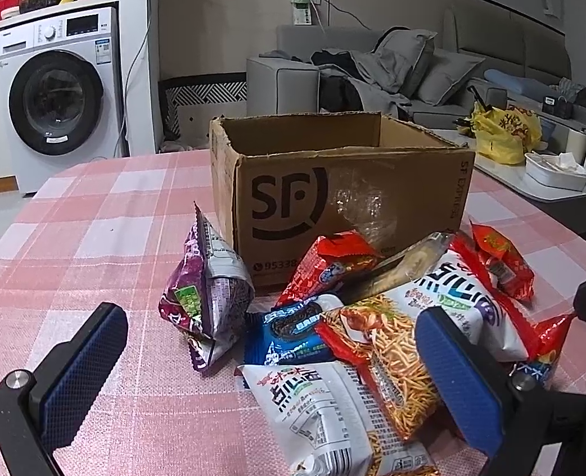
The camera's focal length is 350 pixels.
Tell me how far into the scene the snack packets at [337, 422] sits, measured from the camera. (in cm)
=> Around 14.5 cm
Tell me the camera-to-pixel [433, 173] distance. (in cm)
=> Around 31.5 cm
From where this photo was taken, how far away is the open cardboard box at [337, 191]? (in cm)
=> Around 30.3 cm
